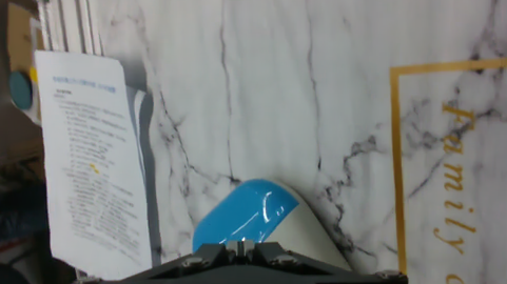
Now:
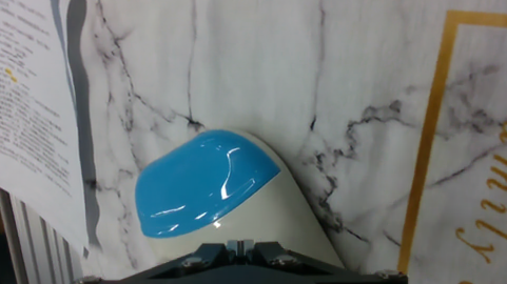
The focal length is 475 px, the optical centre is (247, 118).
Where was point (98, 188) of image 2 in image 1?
[163, 254]
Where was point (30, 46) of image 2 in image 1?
[110, 142]
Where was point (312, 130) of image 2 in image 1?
[320, 169]
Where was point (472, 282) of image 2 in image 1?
[455, 274]
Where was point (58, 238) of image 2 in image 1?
out of view
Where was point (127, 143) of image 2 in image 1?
[184, 207]
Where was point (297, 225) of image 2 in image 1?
[316, 246]
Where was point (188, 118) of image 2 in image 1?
[229, 177]
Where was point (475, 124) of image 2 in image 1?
[426, 143]
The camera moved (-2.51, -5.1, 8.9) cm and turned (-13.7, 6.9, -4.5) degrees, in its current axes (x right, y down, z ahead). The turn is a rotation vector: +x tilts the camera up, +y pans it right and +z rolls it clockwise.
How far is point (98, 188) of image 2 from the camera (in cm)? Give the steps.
Same point in image 1: (163, 254)
Lens distortion: small
Corrected for the turn = (163, 254) rotated by (13.7, -6.9, 4.5) degrees = (101, 130)
Disparity in y = 130 − 188 = -58 px
Pixels from centre = 130 − 118 = 12 px
Depth = (focal length × move down − pixels from centre × move ahead) ÷ disparity = (475 × (-5.1) − 12 × 8.9) ÷ (-58) = (-2422.5 − 106.8) ÷ (-58) = -2529.3 ÷ (-58) = 43.6 cm
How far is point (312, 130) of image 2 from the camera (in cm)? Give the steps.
Same point in image 1: (320, 169)
Lens distortion: small
Corrected for the turn = (320, 169) rotated by (13.7, -6.9, 4.5) degrees = (262, 58)
Disparity in y = 58 − 130 = -72 px
Pixels from centre = 58 − 118 = -60 px
Depth = (focal length × move down − pixels from centre × move ahead) ÷ disparity = (475 × (-5.1) − (-60) × 8.9) ÷ (-72) = (-2422.5 − (-534)) ÷ (-72) = -1888.5 ÷ (-72) = 26.2 cm
